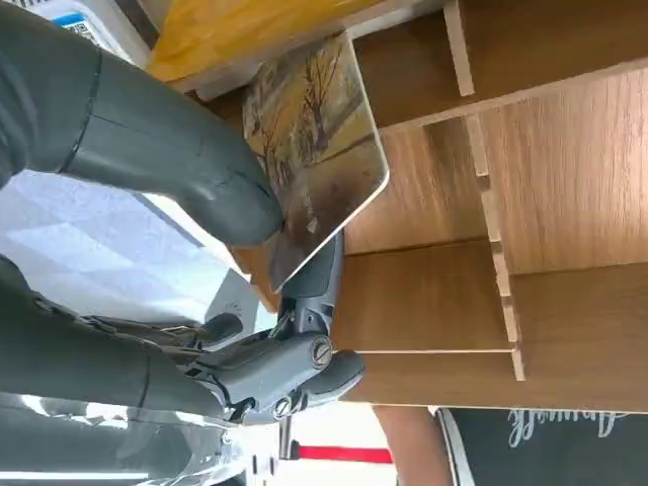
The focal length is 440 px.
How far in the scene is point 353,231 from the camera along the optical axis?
0.23 meters

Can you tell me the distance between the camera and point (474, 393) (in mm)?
216

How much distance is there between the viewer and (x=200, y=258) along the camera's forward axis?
2.23 meters

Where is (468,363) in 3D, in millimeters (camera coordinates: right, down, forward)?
(72, 61, 224)

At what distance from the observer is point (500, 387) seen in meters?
0.21

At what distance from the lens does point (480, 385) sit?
21.7 centimetres

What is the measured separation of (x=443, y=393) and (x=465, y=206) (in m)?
0.09

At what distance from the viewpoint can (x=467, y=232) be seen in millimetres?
223

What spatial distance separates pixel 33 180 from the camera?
5.604 feet

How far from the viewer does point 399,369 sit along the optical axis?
23.4 cm

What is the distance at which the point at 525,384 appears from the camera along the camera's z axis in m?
0.21

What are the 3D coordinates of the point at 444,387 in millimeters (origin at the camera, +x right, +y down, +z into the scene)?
(60, 72, 222)

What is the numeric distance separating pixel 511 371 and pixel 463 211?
0.08 m

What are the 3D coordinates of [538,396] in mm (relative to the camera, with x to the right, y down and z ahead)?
(97, 70, 206)
